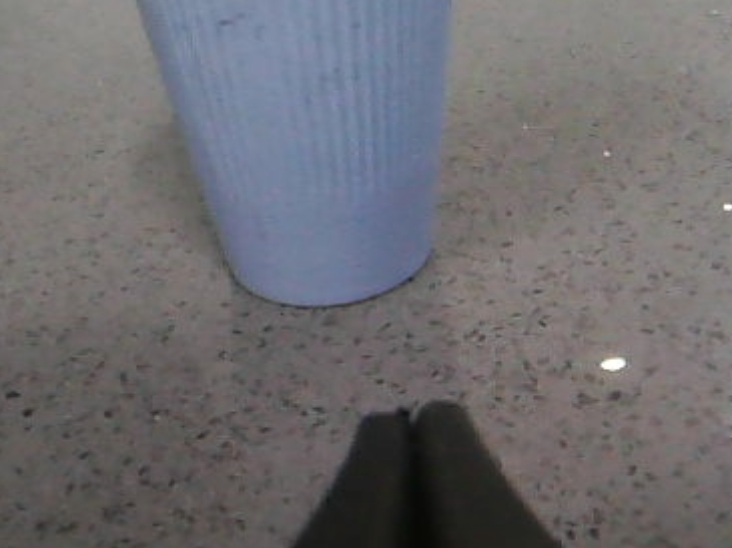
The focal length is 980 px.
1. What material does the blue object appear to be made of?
Plastic, it appears
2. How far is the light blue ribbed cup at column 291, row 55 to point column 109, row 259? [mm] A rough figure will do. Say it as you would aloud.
One hundred four millimetres.
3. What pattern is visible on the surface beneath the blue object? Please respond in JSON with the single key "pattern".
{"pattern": "dark speckles"}
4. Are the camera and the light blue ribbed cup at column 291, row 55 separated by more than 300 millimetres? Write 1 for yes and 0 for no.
0
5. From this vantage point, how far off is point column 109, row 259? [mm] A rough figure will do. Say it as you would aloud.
Two hundred seventy-nine millimetres.
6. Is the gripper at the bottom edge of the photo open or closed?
Closed
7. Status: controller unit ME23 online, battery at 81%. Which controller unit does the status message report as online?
ME23
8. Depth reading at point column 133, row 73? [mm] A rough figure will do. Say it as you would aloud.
Four hundred three millimetres.
